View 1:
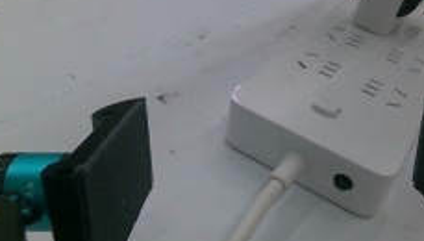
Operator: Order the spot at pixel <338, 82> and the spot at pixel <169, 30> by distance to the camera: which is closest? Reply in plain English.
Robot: The spot at pixel <338, 82> is closer to the camera.
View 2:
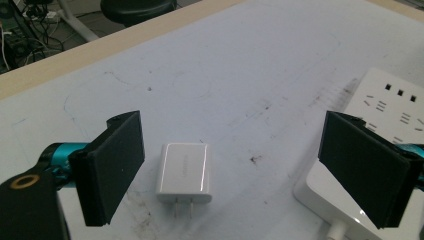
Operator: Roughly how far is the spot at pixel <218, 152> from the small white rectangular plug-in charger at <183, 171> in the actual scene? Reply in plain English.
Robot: My estimate is 0.055 m.
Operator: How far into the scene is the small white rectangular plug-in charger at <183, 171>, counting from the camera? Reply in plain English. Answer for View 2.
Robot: Somewhere near 0.186 m.
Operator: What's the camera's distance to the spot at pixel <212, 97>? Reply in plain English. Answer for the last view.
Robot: The camera is 0.277 m from the spot at pixel <212, 97>.
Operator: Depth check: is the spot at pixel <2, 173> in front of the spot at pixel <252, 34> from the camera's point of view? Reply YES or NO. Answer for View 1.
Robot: YES.
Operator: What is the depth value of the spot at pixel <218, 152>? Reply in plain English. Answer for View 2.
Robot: Approximately 0.230 m.
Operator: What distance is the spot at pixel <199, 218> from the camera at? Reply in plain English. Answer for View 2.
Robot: Somewhere near 0.190 m.
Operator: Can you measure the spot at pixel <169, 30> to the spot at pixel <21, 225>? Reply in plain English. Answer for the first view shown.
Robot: Just about 0.248 m.
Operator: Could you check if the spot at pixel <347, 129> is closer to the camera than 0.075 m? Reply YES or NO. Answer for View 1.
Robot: NO.
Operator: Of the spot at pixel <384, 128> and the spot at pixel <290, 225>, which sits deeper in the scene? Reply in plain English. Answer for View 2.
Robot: The farther one is the spot at pixel <384, 128>.
